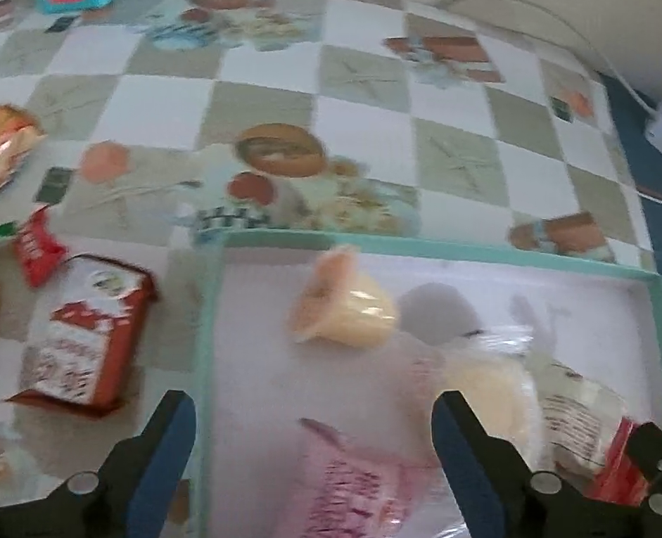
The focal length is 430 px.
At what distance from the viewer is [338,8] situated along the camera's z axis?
12.15 inches

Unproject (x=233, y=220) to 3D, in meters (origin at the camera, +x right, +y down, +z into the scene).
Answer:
(-0.051, -0.025, 0.220)

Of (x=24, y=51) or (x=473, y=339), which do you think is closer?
(x=473, y=339)

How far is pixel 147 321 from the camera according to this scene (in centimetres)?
19.0

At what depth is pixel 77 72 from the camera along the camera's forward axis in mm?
240

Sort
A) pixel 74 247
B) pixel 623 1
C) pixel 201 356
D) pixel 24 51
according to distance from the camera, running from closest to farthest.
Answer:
pixel 201 356 < pixel 74 247 < pixel 24 51 < pixel 623 1

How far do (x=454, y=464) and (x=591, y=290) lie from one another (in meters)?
0.22

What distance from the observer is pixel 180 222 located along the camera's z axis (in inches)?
8.40

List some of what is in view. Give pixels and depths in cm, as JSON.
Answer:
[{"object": "checked tablecloth", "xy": [383, 99], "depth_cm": 27.8}, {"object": "teal-rimmed tray", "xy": [424, 247], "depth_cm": 20.8}, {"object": "pale round bun", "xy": [487, 401], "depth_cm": 16.2}, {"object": "jelly cup", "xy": [345, 306], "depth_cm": 17.3}, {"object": "red-and-white box", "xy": [85, 335], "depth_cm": 15.9}]

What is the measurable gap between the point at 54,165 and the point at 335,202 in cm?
16.7

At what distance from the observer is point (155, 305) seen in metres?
0.19

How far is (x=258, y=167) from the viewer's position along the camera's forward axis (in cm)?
23.6

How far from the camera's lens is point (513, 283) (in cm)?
23.8

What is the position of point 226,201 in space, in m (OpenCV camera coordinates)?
(-0.055, -0.036, 0.223)

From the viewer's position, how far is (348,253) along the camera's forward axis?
0.590 feet

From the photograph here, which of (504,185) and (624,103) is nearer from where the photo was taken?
(504,185)

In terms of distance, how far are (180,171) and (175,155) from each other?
0.040ft

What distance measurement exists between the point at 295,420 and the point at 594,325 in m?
0.20
